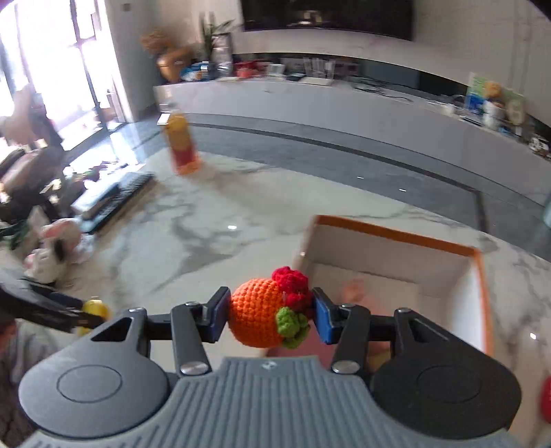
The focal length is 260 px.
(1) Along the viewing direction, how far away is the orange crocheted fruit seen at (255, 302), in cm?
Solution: I'd estimate 11 cm.
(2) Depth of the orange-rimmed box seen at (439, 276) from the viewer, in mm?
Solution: Its depth is about 287 mm.
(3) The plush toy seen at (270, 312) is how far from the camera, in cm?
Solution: Looks like 11 cm.
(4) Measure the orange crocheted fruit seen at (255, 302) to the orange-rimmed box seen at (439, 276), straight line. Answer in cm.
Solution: Straight line: 29 cm.
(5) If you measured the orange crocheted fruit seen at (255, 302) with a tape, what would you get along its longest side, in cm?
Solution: Roughly 3 cm at its longest.
